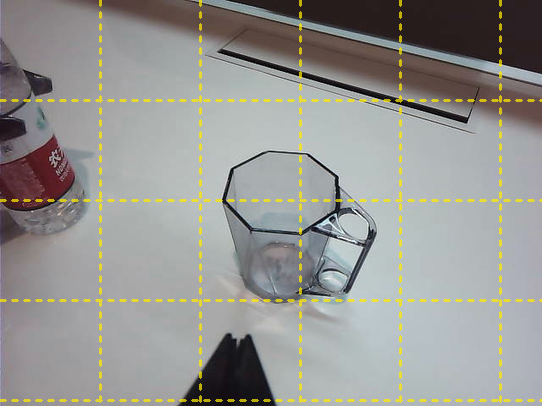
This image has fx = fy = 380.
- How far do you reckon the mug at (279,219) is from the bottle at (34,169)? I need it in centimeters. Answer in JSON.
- {"result_cm": 19.8}
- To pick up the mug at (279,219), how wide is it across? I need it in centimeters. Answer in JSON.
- {"result_cm": 9.1}
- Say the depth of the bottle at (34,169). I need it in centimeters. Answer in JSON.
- {"result_cm": 30.4}
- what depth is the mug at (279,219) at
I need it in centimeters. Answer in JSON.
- {"result_cm": 32.3}
